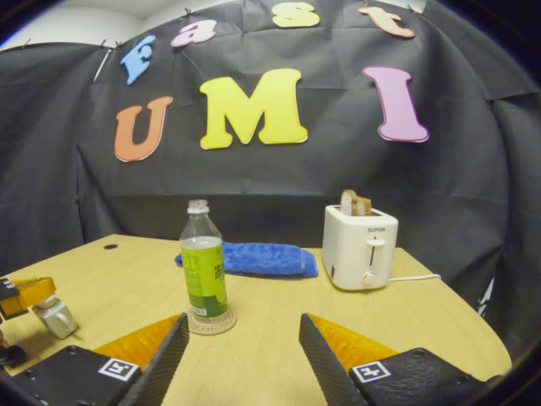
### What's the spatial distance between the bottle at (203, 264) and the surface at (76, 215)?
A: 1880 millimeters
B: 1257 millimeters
B

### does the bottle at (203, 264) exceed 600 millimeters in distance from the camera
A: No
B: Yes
A

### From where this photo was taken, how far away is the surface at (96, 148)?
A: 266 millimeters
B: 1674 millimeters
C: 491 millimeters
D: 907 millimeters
D

